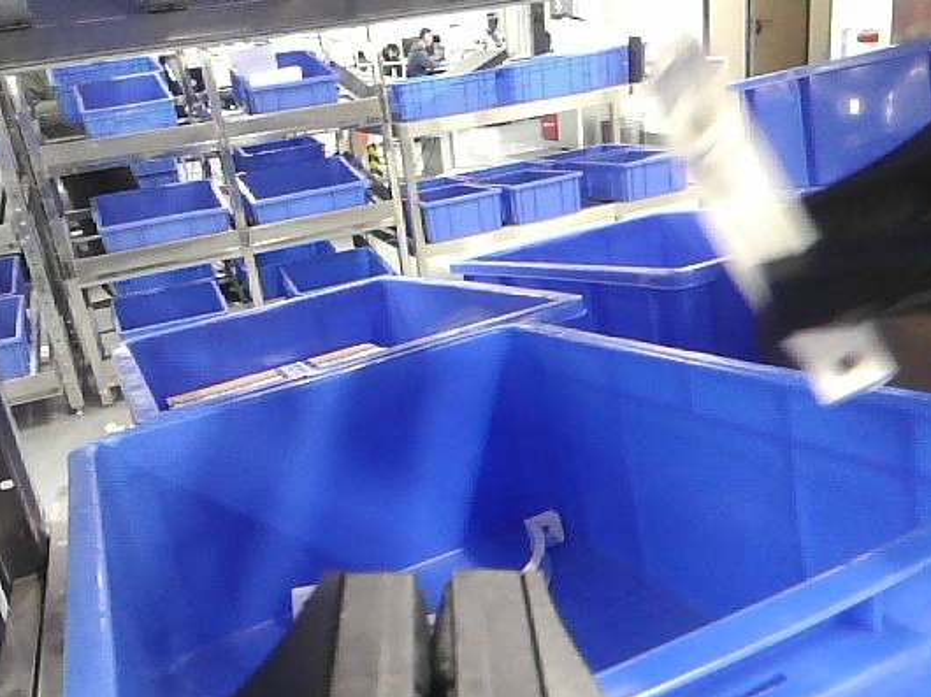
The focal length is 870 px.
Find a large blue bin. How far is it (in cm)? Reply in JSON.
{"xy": [378, 316], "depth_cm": 105.8}
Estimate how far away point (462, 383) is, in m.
0.628
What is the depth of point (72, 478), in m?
0.474
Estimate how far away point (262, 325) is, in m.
1.015
